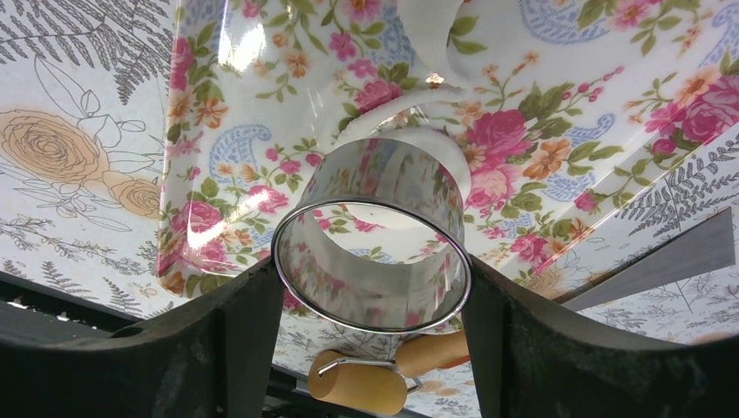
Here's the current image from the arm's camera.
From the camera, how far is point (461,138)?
roughly 16.8 centimeters
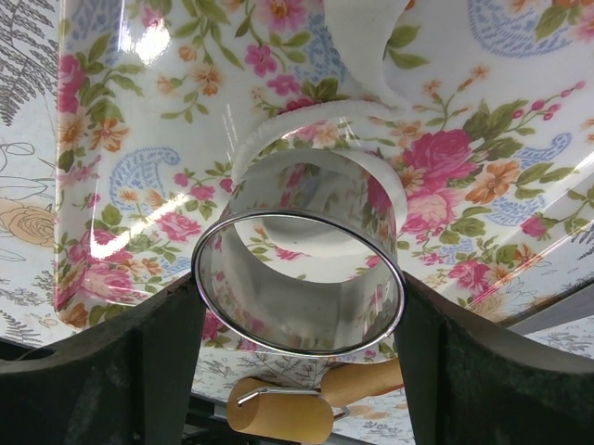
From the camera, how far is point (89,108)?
roughly 12.5 centimeters
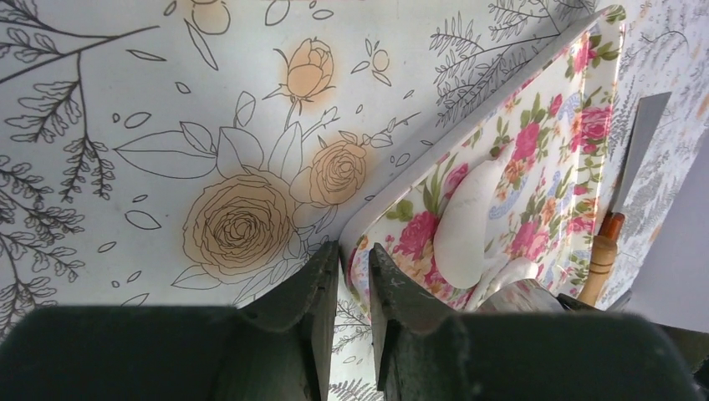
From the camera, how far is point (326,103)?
roughly 12.3 centimeters
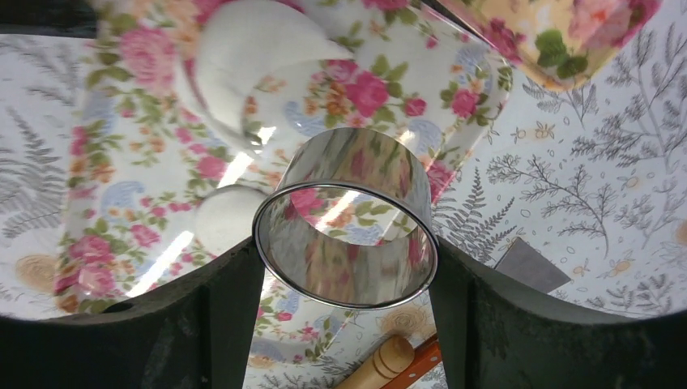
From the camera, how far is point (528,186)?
roughly 25.7 centimeters
